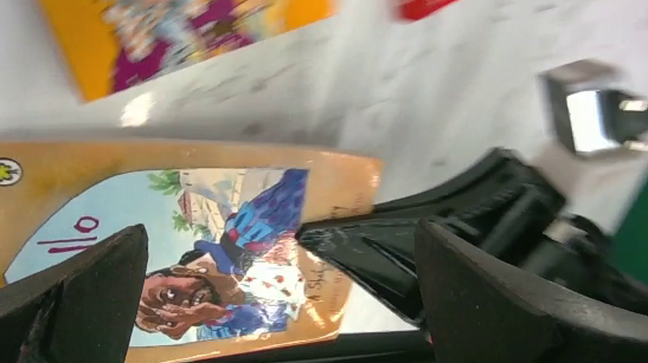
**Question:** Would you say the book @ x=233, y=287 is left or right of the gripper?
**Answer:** Left

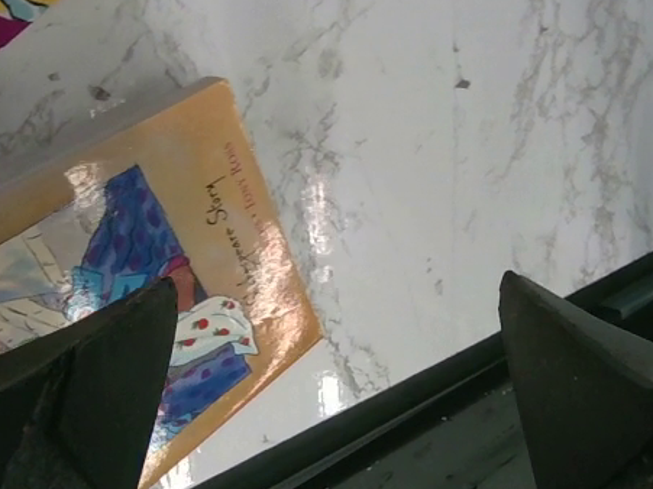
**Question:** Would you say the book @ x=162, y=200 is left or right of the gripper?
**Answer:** Left

